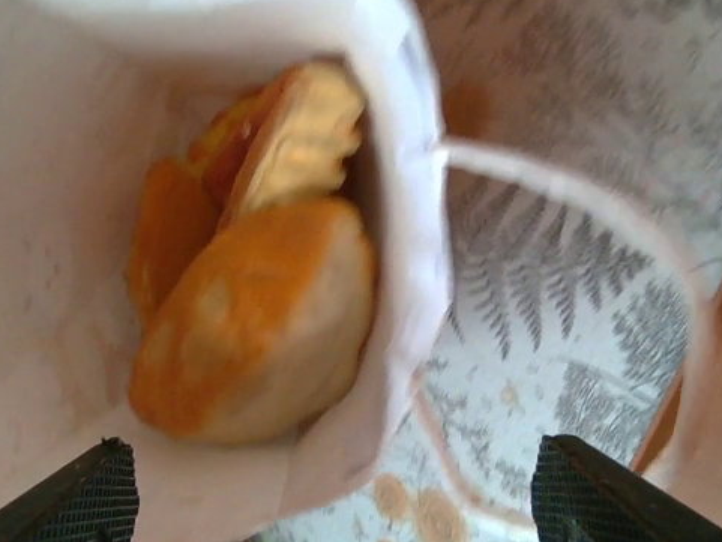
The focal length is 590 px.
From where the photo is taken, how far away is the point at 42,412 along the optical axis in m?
0.259

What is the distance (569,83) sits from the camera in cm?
29.4

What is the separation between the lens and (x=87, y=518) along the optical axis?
0.075 m

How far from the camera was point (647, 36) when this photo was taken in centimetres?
26.6

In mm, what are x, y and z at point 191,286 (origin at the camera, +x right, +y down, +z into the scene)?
(-71, 6, 240)

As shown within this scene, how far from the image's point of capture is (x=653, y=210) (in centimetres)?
26.2

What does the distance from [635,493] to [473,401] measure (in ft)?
0.859

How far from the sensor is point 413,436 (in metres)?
0.362

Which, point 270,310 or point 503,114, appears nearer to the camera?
point 270,310

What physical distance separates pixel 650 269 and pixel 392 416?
0.461 ft

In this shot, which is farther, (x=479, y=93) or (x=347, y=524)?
(x=347, y=524)

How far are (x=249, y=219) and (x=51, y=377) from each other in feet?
0.410

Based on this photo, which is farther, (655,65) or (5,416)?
(655,65)

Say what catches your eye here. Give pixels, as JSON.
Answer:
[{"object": "white cord handle", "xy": [700, 320]}]

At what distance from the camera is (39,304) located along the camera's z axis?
0.880ft

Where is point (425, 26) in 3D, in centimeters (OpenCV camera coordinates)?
(4.0, -15.3, 36.9)

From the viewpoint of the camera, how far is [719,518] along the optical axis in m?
0.234

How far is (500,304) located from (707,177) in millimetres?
113
